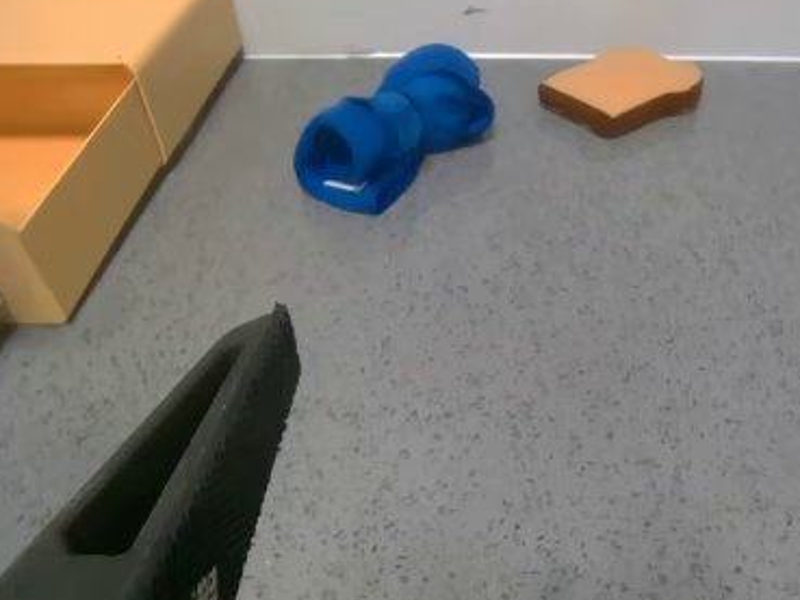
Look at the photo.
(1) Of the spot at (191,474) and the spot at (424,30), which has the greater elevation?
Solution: The spot at (191,474)
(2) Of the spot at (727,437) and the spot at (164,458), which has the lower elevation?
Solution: The spot at (727,437)
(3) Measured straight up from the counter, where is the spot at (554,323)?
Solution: 0.0 centimeters
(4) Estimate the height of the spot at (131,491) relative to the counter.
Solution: 18.1 centimeters
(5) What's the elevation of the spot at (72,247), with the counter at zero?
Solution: 3.0 centimeters
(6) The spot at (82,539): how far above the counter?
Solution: 18.3 centimeters
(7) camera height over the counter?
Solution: 25.0 centimeters
